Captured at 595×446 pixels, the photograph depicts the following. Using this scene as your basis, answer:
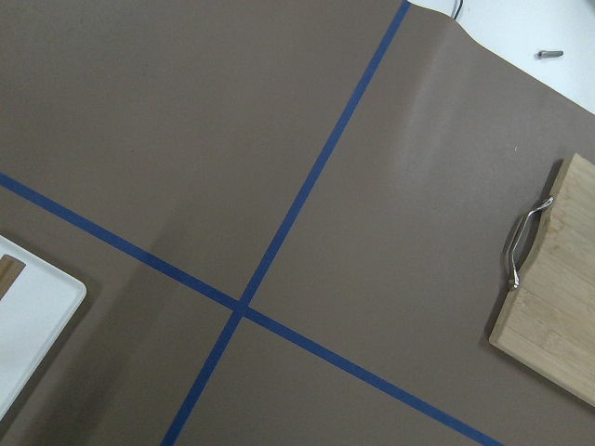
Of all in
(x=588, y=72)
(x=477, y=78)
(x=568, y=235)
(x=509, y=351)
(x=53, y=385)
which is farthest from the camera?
(x=588, y=72)

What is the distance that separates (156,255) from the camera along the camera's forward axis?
15.72 inches

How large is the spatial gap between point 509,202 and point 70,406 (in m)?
0.475

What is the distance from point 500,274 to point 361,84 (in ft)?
0.829

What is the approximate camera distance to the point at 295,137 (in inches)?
17.52

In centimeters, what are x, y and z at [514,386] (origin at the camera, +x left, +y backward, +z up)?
(-22.0, -43.8, -16.3)

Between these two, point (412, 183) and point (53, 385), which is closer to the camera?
point (53, 385)

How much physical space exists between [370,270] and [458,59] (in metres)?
0.271

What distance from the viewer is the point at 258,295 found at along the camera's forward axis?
16.11 inches

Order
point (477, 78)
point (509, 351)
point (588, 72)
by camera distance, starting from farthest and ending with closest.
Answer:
point (588, 72), point (477, 78), point (509, 351)

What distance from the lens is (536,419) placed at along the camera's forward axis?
0.436 m

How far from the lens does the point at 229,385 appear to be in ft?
1.280

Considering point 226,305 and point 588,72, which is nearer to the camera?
point 226,305

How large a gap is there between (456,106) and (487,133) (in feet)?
0.151

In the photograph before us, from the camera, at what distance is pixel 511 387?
1.436 feet

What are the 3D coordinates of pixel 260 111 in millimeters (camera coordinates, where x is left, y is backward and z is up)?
(38, -443, 116)

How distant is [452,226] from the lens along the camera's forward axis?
45.8 cm

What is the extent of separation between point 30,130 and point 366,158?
326 millimetres

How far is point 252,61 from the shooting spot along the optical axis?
452mm

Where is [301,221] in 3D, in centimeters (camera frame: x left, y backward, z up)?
(-0.4, -43.0, 0.4)

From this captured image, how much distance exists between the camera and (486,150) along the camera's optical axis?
48.3cm

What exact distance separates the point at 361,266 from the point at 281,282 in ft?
0.270

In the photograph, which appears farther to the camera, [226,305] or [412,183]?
[412,183]
